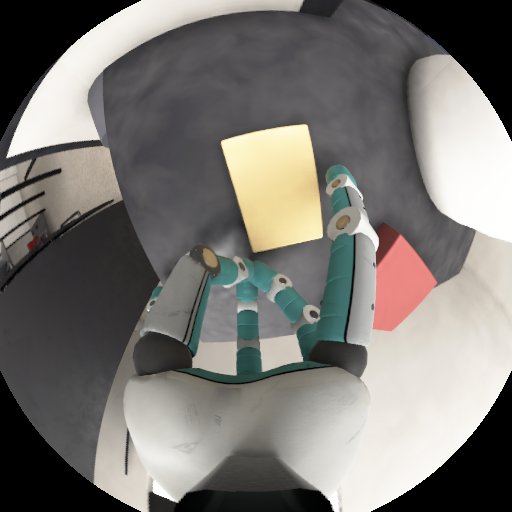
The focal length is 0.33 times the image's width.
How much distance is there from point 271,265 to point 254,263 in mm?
34

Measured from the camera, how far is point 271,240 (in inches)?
5.19

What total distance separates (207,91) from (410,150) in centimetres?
18.9

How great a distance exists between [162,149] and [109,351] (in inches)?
27.07

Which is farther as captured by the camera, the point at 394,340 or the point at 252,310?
the point at 394,340

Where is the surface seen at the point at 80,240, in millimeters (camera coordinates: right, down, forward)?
(-596, -53, 349)

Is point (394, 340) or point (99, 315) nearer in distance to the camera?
point (99, 315)

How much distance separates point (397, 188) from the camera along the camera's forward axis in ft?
0.380

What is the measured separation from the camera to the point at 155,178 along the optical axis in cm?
11.1

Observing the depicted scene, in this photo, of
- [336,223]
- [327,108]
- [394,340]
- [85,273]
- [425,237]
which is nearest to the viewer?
[336,223]

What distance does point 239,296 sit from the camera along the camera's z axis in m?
0.134

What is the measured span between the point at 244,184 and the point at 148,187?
0.083 m

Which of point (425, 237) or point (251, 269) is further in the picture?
point (425, 237)

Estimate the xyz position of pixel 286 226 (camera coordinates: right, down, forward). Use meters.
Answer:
(0.023, -0.022, 0.126)

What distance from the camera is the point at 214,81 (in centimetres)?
7.3

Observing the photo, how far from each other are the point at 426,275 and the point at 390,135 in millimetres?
179

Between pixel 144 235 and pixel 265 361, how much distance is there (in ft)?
2.926

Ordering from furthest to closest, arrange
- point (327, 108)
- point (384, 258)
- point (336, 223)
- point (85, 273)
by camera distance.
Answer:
point (85, 273) > point (384, 258) > point (327, 108) > point (336, 223)

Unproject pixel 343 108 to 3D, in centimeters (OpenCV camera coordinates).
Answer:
(6.8, -11.5, 8.3)

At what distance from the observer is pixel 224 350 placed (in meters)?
0.879

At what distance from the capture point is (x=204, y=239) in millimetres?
143

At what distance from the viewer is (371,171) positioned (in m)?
0.110

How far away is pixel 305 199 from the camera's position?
0.114m
